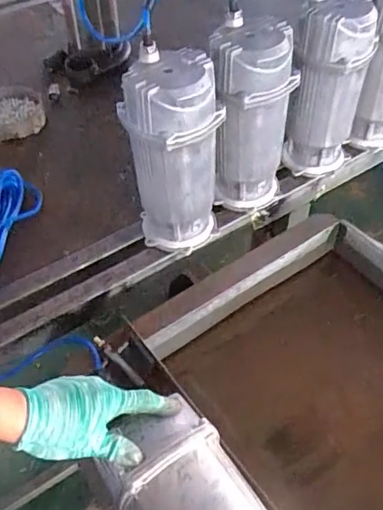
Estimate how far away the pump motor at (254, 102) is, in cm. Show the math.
Opposite edges: (252, 19), (260, 207)
Actual size ≈ 31.0 cm
Size in the image = √((260 - 252)² + (207 - 19)²) = 188 px
Focal length ≈ 510 px
Depth = focal length × actual size / size in the image = 510 × 31.0 / 188 = 84.1 cm
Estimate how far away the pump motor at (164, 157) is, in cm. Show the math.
Opposite edges: (183, 47), (164, 251)
Actual size ≈ 31.6 cm
Size in the image = √((183 - 164)² + (251 - 47)²) = 205 px
Depth = focal length × actual size / size in the image = 510 × 31.6 / 205 = 78.6 cm
